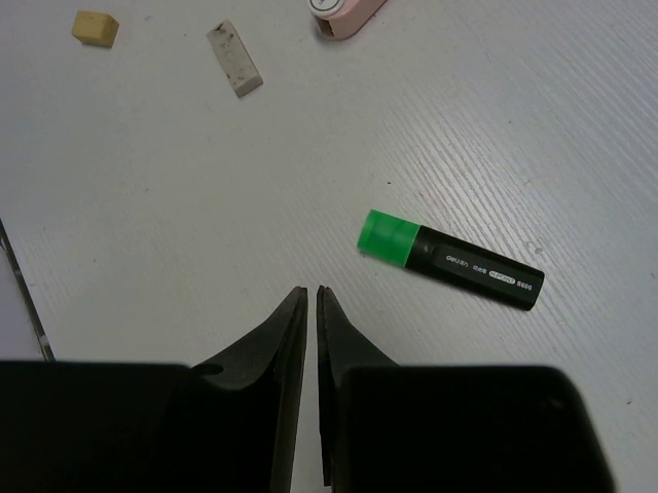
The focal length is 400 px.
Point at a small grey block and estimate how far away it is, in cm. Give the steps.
Pixel: (227, 45)
Edges: (221, 64), (247, 51)
Span in the image = √((247 − 221)² + (64 − 51)²) = 29 px
Physical span ≈ 2.1 cm
Distance = focal length × physical span ÷ span in the image = 400 × 2.1 ÷ 29 = 29.0 cm
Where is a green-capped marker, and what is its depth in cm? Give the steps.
Pixel: (409, 245)
Edges: (362, 229), (539, 290)
Span in the image = √((539 − 362)² + (290 − 229)²) = 187 px
Physical span ≈ 10.4 cm
Distance = focal length × physical span ÷ span in the image = 400 × 10.4 ÷ 187 = 22.2 cm
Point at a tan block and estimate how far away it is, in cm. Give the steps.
Pixel: (95, 28)
Edges: (73, 25), (116, 32)
Span in the image = √((116 − 73)² + (32 − 25)²) = 44 px
Physical span ≈ 3.7 cm
Distance = focal length × physical span ÷ span in the image = 400 × 3.7 ÷ 44 = 33.6 cm
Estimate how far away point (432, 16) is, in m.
0.26
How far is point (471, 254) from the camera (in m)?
0.23
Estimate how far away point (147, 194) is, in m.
0.31
